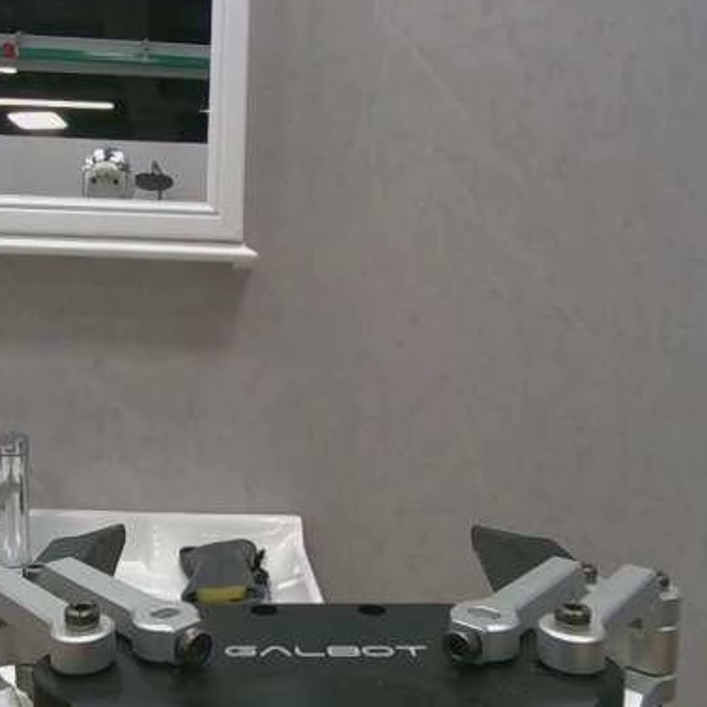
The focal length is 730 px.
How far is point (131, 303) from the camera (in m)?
1.045
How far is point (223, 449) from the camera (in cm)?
106.4
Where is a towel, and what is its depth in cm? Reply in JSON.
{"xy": [225, 569], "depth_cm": 93.4}
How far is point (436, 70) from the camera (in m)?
1.052
